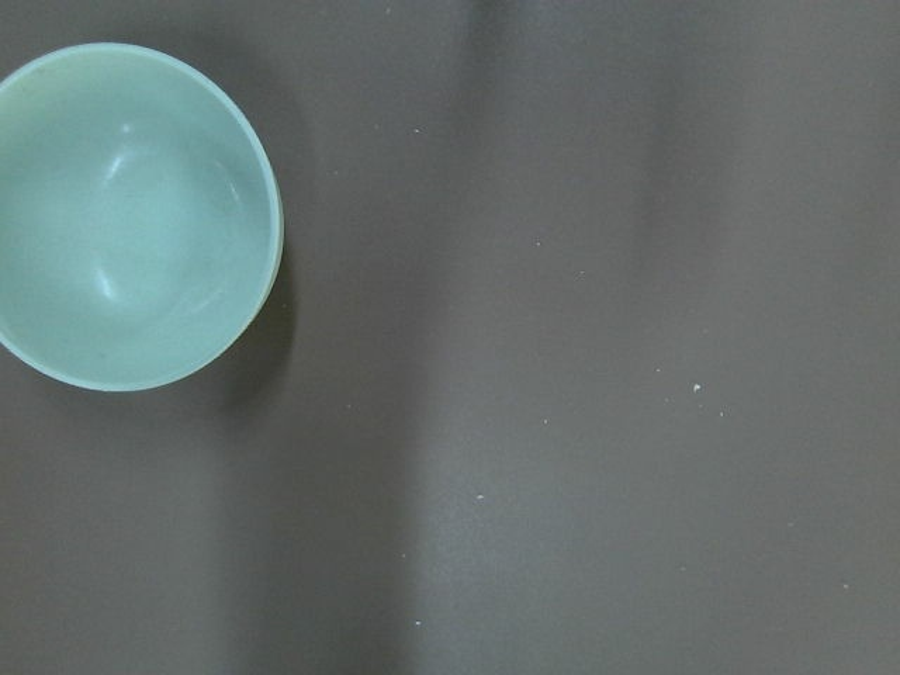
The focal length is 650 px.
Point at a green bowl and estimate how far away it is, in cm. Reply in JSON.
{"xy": [142, 225], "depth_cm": 30.7}
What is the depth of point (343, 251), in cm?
30.6
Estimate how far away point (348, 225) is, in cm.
30.5
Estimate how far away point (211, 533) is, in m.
0.321
